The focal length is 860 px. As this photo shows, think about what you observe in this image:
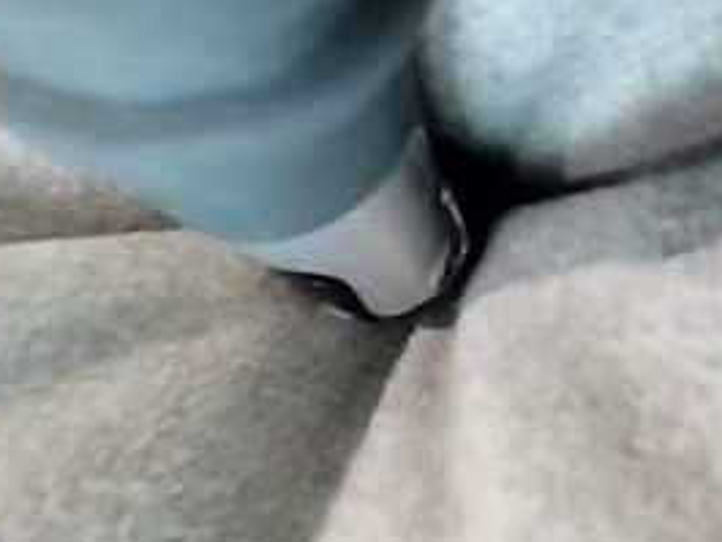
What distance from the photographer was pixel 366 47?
7.4cm

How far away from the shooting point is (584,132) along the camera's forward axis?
0.08 meters

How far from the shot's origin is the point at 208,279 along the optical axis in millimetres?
86

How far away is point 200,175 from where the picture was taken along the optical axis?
0.276ft

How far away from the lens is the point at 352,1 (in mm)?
70

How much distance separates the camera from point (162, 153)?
0.276ft
